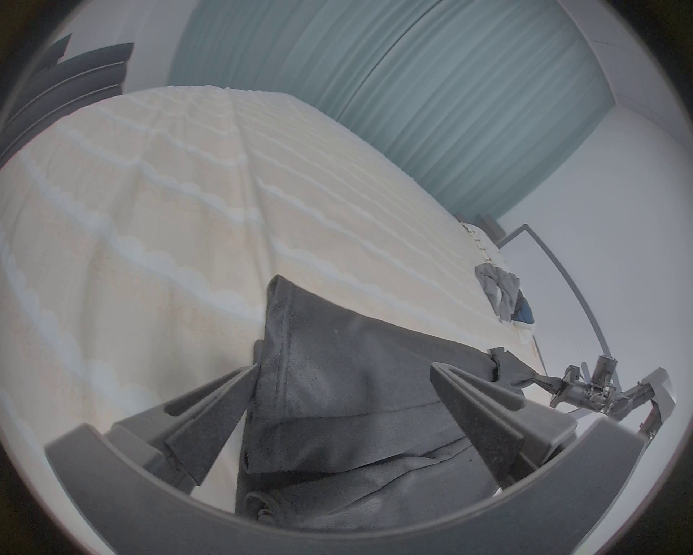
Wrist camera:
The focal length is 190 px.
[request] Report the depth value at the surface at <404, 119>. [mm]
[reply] approximately 1038 millimeters
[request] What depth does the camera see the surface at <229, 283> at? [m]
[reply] approximately 0.120 meters
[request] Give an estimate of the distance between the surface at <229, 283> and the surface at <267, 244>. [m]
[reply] approximately 0.046 meters
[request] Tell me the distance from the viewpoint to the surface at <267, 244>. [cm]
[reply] approximately 14.9 centimeters
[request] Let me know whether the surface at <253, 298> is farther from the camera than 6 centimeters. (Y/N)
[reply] Y
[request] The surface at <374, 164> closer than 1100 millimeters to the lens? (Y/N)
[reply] Y
